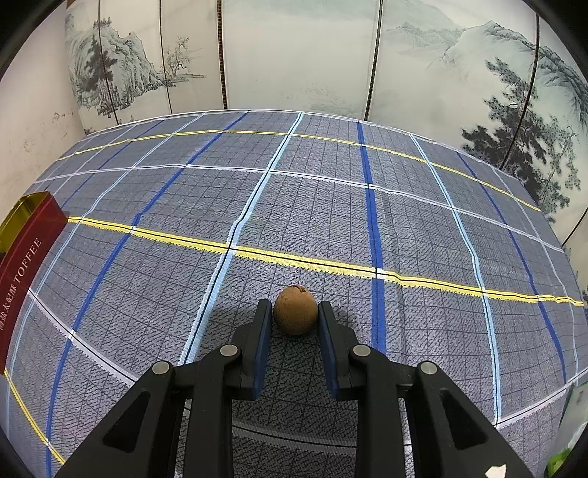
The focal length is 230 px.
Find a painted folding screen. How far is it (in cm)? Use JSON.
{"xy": [294, 55], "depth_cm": 50.2}
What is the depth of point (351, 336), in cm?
9.1
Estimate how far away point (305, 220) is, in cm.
17.7
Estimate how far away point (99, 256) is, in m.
0.15
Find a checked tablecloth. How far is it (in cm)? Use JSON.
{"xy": [331, 206], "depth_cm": 19.0}
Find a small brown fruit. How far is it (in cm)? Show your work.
Pixel: (294, 309)
Edges: (295, 284), (295, 336)
Size in pixels = 336 − 284 = 52 px
Actual size ≈ 2.7 cm
Depth = focal length × actual size / size in pixels = 230 × 2.7 / 52 = 11.9 cm
